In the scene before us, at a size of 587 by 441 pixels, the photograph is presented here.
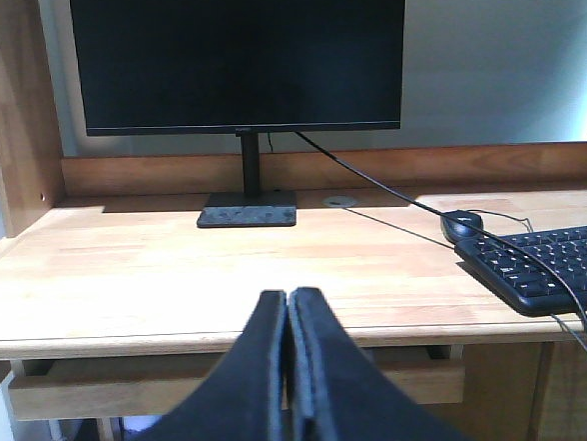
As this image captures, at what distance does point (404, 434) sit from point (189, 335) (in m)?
0.520

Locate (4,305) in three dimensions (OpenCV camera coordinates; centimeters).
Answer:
(-35.7, 10.5, 62.0)

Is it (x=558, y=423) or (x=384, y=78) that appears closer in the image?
(x=558, y=423)

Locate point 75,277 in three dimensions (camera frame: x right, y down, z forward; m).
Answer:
(-0.299, 0.078, 0.686)

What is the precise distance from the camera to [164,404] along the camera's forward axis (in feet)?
1.945

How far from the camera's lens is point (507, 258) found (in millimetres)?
646

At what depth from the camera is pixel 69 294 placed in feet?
2.107

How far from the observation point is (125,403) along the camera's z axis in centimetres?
59.1

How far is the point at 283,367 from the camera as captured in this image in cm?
9.4

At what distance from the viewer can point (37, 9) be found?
35.63 inches

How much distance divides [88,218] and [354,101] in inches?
20.57

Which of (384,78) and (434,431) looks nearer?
(434,431)

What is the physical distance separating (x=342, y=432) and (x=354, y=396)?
10 mm

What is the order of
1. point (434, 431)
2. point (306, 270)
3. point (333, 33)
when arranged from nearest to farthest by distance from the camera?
point (434, 431), point (306, 270), point (333, 33)

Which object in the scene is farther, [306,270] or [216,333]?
[306,270]

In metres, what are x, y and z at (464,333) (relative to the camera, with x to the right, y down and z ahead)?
(0.192, 0.126, 0.565)

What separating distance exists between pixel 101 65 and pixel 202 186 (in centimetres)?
32.1

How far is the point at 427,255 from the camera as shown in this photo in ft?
2.421

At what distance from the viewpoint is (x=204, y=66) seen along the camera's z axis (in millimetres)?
815

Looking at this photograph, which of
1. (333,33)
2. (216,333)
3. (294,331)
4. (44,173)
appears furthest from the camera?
(44,173)

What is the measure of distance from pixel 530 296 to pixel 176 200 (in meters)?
0.668

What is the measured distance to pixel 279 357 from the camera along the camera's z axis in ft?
0.290

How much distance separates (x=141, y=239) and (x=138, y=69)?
0.281 meters
